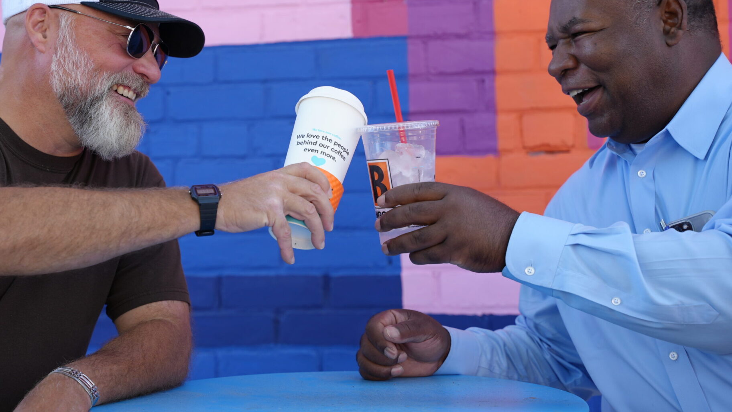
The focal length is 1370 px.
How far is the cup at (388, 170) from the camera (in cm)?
168.0
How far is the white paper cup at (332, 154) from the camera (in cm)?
170.4
